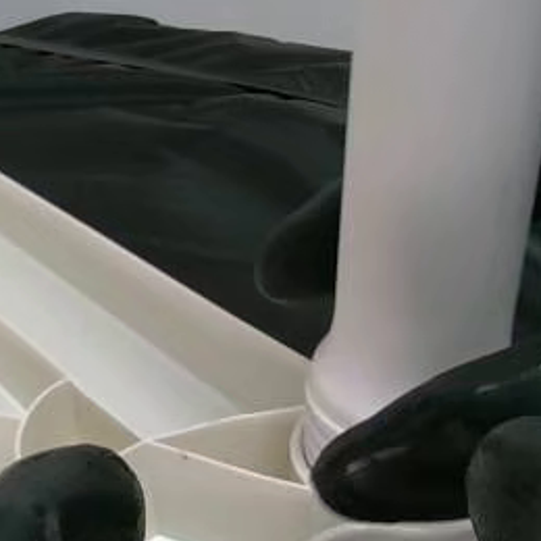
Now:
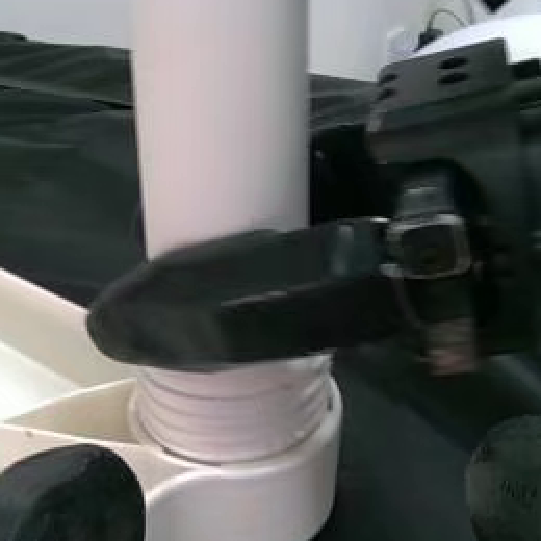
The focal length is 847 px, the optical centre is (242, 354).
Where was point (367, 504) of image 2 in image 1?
hidden
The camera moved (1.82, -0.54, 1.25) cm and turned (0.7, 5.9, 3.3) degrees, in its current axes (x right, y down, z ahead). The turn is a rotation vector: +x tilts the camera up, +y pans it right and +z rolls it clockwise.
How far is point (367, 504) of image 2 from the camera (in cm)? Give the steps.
Same point in image 1: hidden, so can't triangulate
Estimated depth ≈ 22.8 cm
